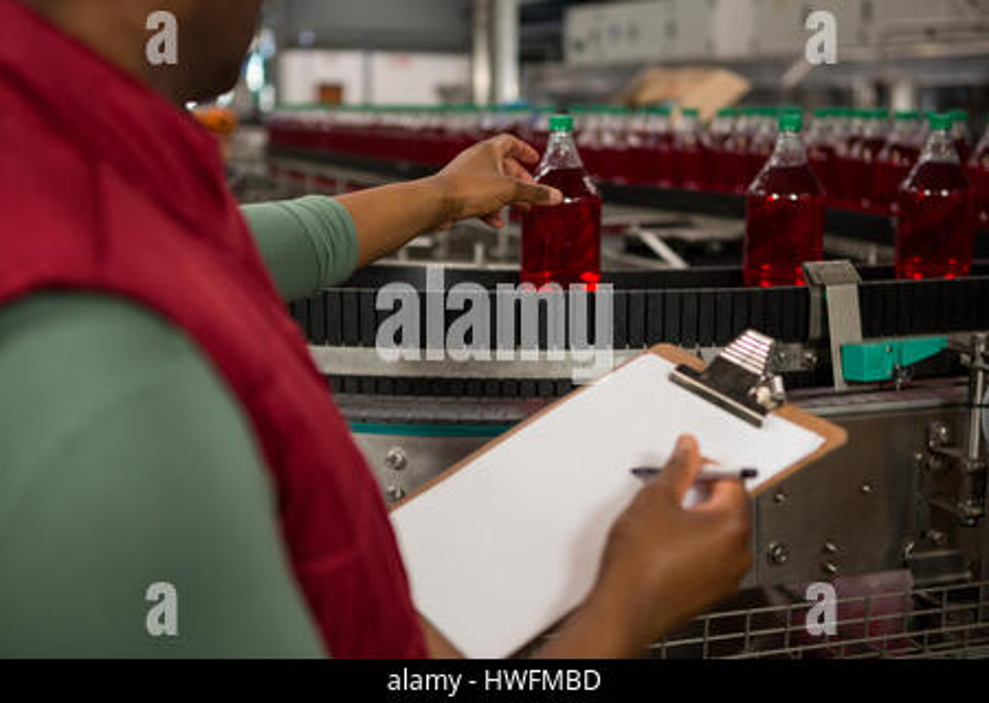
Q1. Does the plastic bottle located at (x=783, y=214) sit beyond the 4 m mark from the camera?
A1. no

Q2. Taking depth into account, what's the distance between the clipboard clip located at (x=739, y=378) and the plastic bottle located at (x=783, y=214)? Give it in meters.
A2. Straight line: 0.86 m.

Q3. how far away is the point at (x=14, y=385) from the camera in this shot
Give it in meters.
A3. It's 0.99 m away.

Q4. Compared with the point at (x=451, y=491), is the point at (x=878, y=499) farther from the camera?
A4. yes

